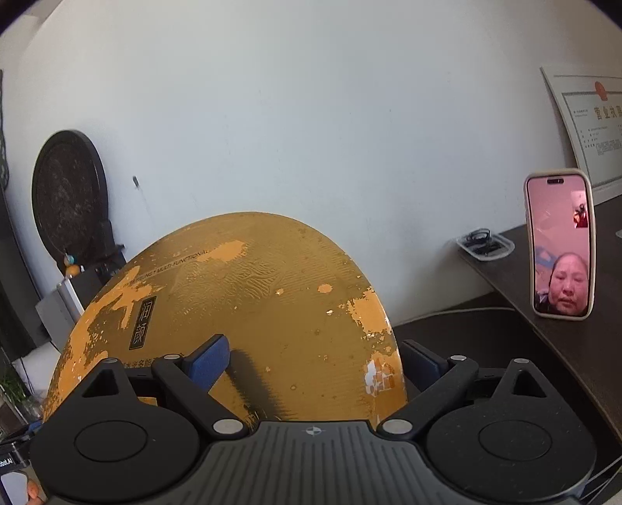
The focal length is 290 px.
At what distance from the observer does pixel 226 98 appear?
485 mm

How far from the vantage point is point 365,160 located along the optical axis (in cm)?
50.4

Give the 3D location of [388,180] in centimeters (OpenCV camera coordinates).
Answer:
(13.5, -17.5, 51.2)

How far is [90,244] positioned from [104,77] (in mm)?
447

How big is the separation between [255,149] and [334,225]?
0.216m

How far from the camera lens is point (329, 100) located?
1.550 ft

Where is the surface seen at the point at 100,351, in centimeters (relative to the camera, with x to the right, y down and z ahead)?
(-15.1, 5.4, 15.6)

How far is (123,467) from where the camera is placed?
35 millimetres

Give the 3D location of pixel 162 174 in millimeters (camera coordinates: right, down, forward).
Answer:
(-340, -220, 547)

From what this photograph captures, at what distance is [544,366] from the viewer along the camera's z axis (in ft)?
1.050

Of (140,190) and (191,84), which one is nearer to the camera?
(191,84)

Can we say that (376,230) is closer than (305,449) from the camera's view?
No

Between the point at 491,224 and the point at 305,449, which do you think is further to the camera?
the point at 491,224

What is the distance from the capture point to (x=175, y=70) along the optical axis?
0.465m

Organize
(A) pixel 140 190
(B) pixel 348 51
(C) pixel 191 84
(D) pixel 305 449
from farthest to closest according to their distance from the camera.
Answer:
(A) pixel 140 190 → (C) pixel 191 84 → (B) pixel 348 51 → (D) pixel 305 449

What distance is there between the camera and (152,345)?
0.475ft

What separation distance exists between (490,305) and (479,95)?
433 millimetres

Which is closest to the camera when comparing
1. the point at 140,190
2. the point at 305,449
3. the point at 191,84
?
the point at 305,449

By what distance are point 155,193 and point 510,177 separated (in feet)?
2.509

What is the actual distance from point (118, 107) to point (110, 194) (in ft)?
0.736

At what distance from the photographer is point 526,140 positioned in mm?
440

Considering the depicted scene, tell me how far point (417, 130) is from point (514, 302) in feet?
1.161

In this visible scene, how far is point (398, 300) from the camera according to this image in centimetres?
58.7
